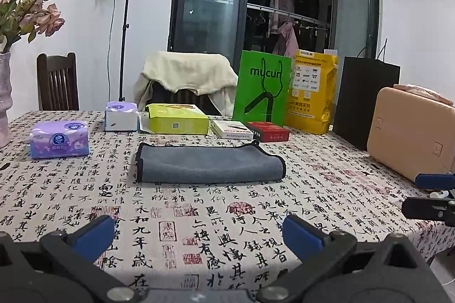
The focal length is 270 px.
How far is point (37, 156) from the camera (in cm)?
49.4
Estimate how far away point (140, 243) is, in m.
0.315
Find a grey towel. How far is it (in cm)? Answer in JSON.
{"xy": [246, 163], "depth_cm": 53.0}
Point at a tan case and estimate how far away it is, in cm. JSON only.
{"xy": [417, 134], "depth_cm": 51.8}
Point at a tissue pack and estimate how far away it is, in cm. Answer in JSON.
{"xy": [52, 139], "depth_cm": 49.7}
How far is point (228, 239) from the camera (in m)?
0.337
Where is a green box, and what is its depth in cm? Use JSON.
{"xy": [264, 77], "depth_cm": 86.6}
